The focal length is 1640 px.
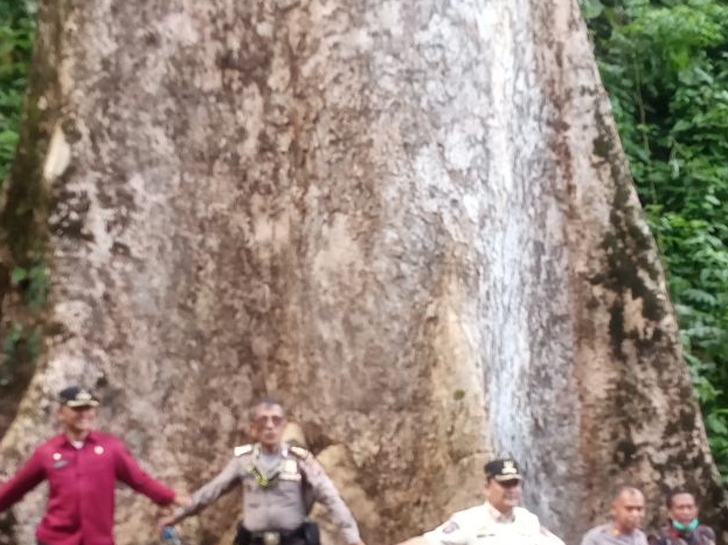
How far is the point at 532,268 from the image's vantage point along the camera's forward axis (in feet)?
29.1

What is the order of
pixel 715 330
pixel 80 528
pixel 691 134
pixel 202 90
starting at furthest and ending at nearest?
pixel 691 134 > pixel 715 330 > pixel 202 90 > pixel 80 528

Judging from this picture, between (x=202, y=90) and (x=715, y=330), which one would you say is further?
(x=715, y=330)

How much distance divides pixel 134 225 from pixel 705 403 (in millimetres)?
4146

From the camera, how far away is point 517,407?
8570mm

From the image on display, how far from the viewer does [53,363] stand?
8025mm

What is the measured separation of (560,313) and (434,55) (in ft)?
5.43

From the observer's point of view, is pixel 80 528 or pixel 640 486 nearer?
pixel 80 528

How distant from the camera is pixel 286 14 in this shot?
8574mm

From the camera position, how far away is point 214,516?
801cm

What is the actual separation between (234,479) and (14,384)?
5.28 feet

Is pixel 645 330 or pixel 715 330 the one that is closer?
pixel 645 330

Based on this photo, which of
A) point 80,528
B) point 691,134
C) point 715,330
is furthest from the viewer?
point 691,134

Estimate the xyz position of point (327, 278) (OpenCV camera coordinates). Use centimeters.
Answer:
(-18, 3, 812)

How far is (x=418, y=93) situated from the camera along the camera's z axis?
8232 millimetres

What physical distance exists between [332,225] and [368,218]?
208mm

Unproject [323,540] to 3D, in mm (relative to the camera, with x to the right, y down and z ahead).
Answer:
(-194, 1277, 7766)

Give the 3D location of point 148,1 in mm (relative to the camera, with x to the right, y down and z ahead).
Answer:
(-1117, -1406, 8587)

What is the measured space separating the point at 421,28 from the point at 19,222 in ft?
7.56

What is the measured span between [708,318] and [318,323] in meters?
3.70

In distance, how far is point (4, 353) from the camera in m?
8.40

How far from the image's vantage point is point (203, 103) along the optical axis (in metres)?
8.52

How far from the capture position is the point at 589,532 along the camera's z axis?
8033 mm
